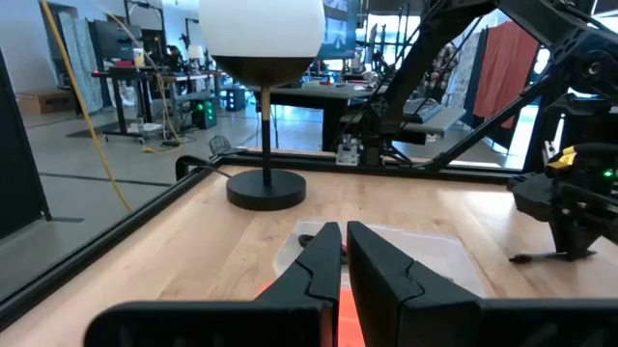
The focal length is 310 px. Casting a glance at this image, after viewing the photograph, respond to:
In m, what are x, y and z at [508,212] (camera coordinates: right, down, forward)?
(0.366, 0.067, 0.577)

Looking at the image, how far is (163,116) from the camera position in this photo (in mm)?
4332

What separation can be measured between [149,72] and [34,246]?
2.71m

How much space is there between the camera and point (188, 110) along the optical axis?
4.91 meters

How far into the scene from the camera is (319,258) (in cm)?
7.6

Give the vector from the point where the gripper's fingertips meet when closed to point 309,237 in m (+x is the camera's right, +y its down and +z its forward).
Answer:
(-0.013, 0.068, 0.337)

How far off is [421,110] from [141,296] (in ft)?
3.62

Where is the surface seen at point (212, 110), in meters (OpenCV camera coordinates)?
(-1.583, -1.066, 5.009)

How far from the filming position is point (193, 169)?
692 millimetres

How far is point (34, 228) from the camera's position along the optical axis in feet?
6.98

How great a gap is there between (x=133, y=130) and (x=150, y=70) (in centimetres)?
97.5

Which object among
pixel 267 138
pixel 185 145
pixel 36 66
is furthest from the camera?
pixel 36 66

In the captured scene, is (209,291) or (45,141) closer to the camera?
(209,291)

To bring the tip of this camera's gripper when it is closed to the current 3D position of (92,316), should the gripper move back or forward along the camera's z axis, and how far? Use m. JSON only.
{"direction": "forward", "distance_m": 0.207}

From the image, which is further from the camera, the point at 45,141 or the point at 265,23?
the point at 45,141

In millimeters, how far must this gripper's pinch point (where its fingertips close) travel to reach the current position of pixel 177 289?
318

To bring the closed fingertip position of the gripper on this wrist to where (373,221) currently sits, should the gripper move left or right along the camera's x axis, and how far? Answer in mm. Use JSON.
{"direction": "right", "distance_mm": 95}

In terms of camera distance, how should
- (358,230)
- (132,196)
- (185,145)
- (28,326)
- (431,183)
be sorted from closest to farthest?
(358,230)
(28,326)
(431,183)
(132,196)
(185,145)

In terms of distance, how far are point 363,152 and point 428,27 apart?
1.054 ft

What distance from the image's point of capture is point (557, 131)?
0.68 metres

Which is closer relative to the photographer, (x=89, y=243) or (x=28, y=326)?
(x=28, y=326)

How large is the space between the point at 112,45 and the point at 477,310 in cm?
526.5

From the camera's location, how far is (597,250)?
1.516 ft

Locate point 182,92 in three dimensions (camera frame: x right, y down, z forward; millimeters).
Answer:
(-2052, -1353, 4969)

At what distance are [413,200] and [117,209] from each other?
2528mm

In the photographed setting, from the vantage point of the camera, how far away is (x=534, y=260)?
433 millimetres

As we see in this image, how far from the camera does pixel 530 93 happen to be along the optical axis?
67.0 cm
